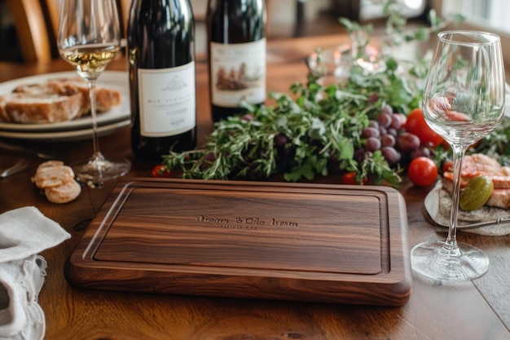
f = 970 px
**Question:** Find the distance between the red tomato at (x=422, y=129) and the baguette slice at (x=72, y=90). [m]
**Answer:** 0.453

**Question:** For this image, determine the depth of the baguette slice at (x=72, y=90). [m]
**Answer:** 1.268

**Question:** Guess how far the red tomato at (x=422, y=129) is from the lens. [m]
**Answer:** 1.178

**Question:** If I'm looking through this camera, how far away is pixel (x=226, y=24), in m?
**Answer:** 1.277

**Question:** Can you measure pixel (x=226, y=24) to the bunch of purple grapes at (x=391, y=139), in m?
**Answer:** 0.284

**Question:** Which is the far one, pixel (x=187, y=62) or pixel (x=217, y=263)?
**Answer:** pixel (x=187, y=62)

